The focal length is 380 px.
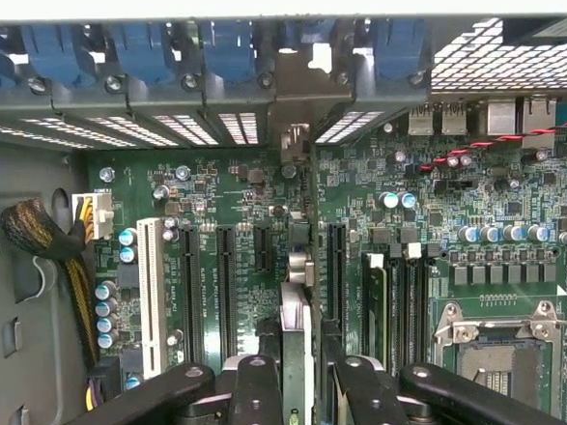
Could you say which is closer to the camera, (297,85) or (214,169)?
(297,85)

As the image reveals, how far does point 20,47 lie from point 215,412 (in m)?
0.104

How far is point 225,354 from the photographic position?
21.4cm

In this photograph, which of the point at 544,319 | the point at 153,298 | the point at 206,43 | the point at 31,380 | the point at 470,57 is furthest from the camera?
the point at 544,319

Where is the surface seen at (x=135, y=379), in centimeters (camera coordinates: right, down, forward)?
(-8.2, 9.2, 20.8)

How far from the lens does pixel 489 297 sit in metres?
0.222

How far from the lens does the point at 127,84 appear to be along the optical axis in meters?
0.099

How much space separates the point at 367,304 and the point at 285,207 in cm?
7.1

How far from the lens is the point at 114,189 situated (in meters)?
0.207

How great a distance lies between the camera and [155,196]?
19.9 centimetres

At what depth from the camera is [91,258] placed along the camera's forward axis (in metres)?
0.206

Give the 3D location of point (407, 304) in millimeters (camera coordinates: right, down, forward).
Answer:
(70, 52, 217)

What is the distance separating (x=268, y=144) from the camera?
0.651 feet

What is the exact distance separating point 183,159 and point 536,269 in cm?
20.7

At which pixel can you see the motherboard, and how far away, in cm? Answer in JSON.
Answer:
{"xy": [422, 214], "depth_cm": 21.7}

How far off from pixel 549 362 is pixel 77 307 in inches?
10.65

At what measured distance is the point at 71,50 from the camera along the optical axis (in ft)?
0.282

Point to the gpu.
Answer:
(296,306)

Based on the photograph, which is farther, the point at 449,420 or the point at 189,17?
the point at 449,420
